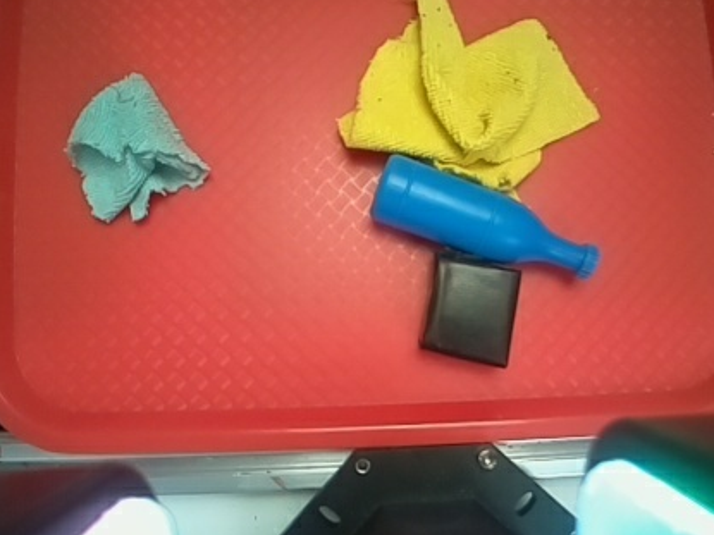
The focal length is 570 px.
From the camera, how far is the tray seen at (293, 381) in m? Leave out the unit.

0.276

Quick one: depth of the surface at (136, 54) in m? Leave out the unit.

0.303

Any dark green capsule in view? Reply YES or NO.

NO.

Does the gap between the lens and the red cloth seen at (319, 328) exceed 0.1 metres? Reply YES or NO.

Can't see any red cloth.

What's the depth of the blue cloth in this frame in m? Leave out the unit.

0.270

